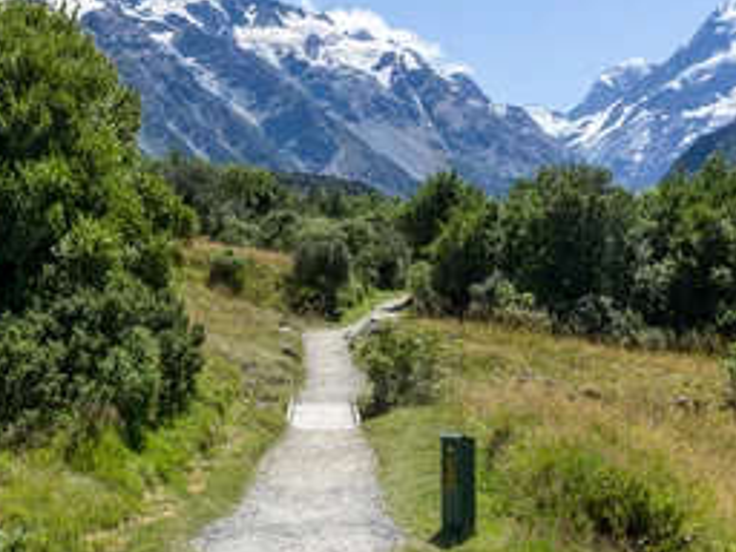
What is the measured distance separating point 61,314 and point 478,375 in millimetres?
12076

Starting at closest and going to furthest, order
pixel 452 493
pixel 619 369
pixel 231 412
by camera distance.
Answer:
pixel 452 493
pixel 231 412
pixel 619 369

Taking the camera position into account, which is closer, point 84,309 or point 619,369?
point 84,309

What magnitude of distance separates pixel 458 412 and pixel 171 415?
19.0ft

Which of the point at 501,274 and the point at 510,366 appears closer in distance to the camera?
the point at 510,366

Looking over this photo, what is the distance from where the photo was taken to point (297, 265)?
50.9m

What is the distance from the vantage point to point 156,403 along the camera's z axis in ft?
61.7

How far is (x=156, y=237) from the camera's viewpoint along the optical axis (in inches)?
952

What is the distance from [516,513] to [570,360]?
16.5 metres

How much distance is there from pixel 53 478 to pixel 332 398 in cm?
1208

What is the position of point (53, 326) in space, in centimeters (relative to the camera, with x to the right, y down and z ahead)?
(-597, 96, 1864)

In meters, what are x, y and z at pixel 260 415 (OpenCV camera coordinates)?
(-2.55, 3.25, 23.50)

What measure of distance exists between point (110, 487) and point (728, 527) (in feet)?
28.7

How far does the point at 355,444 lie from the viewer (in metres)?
20.5

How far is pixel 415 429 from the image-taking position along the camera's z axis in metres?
20.2

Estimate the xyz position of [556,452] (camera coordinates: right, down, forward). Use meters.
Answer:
(2.79, 2.64, 15.50)

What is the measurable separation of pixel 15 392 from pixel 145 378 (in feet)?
7.41

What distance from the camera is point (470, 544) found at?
1311 cm

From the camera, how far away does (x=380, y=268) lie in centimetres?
6766

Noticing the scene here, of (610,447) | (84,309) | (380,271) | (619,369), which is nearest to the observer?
(610,447)

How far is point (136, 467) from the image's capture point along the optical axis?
53.7 ft

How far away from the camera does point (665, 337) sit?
37616mm
